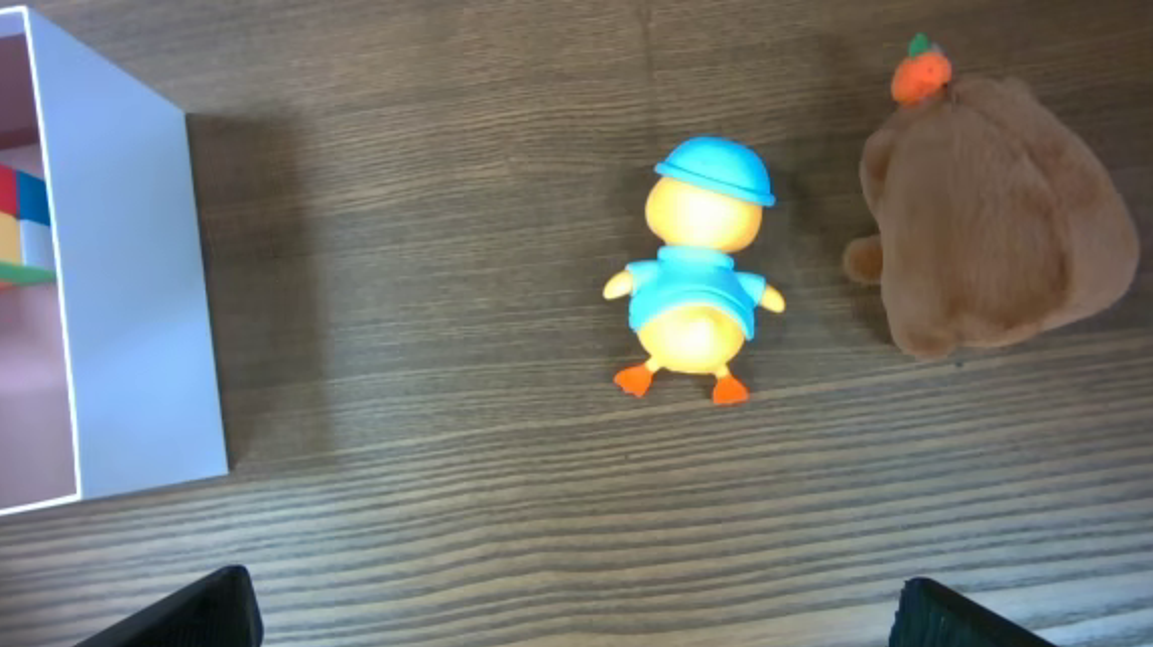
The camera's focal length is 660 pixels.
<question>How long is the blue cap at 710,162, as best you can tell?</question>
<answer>Roughly 4.3 centimeters.</answer>
